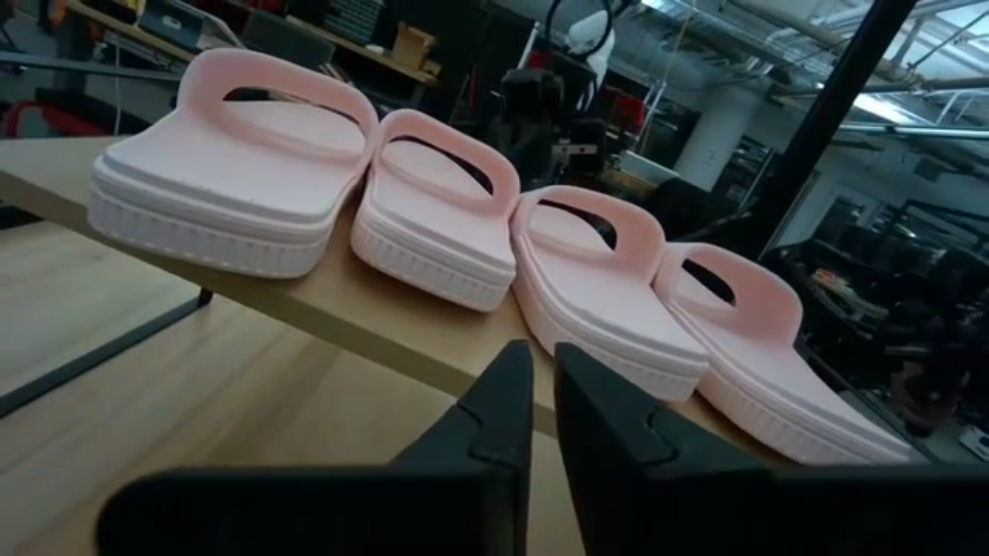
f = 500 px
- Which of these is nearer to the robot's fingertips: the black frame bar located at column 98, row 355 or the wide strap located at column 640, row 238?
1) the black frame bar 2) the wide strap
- 2
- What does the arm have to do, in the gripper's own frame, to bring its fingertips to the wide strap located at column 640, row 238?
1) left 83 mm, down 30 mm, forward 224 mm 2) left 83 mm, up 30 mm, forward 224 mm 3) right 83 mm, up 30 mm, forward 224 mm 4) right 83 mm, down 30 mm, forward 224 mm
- 4
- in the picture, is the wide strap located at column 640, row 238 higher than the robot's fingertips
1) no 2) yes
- 2
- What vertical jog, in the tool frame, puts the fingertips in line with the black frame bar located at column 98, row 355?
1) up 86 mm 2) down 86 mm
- 2
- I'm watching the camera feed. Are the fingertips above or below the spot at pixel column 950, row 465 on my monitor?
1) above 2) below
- 1
